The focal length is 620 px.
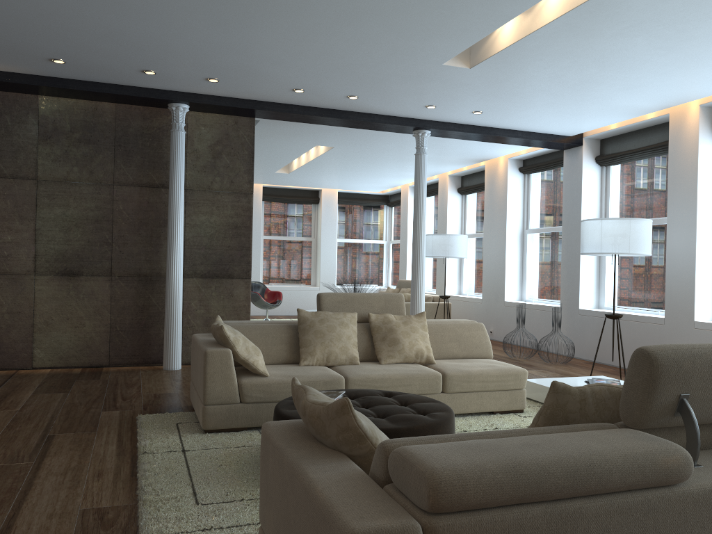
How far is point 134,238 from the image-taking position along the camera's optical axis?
270 inches

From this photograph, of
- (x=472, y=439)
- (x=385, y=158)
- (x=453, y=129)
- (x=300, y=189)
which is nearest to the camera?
(x=472, y=439)

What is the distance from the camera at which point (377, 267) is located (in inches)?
609

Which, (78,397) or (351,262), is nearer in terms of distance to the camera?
(78,397)

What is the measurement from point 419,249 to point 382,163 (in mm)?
3531

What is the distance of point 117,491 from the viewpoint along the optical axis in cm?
311

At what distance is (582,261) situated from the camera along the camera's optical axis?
8.37 meters

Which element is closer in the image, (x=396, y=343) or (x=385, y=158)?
(x=396, y=343)

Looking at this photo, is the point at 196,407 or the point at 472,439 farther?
the point at 196,407

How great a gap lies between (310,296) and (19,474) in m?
11.3

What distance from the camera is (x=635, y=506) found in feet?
5.25

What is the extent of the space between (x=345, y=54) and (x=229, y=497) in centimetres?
379

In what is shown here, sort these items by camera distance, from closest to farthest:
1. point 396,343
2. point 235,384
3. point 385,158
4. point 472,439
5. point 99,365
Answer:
point 472,439
point 235,384
point 396,343
point 99,365
point 385,158

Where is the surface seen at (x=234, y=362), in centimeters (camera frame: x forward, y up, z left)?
(470, -73, 92)

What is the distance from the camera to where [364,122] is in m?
7.36

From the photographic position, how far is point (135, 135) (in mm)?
6843

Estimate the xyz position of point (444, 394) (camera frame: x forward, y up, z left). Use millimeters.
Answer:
(4731, -979, -680)

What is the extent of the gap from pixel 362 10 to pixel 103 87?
327cm

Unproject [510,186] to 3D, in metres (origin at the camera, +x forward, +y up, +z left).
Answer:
(10.07, 1.31, -2.53)

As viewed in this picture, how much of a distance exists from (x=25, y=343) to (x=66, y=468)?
3.60 m

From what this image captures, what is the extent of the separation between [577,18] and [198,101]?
3965mm

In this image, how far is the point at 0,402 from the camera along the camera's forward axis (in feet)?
16.3

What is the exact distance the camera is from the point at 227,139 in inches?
283
